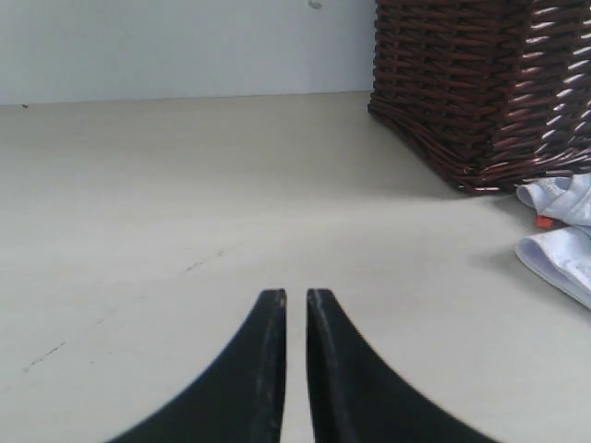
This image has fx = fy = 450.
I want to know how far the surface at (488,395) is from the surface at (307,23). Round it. 52 centimetres
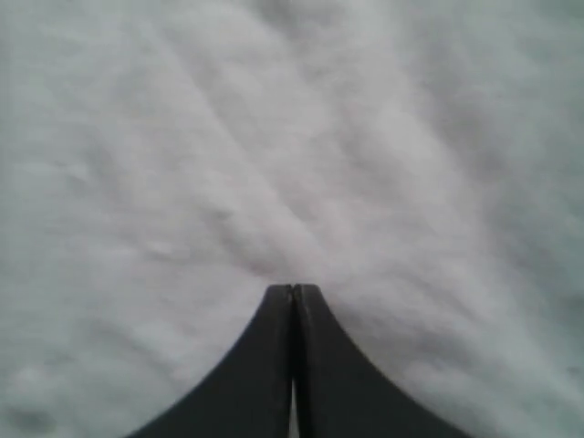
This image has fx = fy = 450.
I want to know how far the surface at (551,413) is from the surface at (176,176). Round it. 14 centimetres
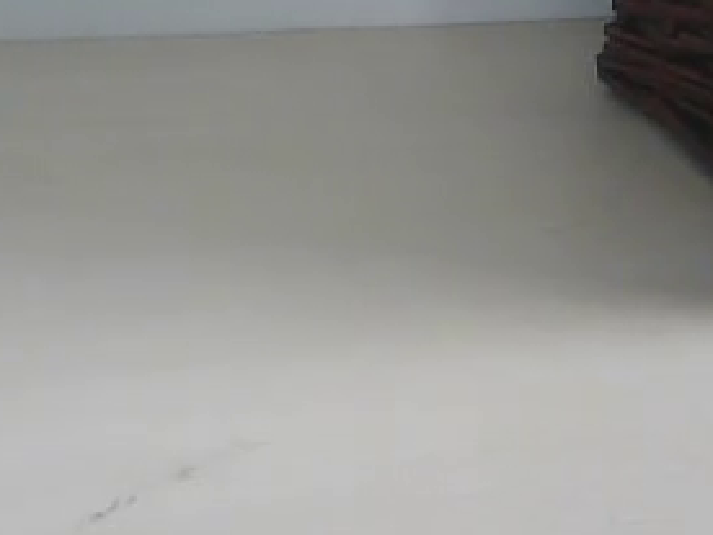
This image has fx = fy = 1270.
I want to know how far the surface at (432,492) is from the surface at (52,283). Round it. 18 centimetres
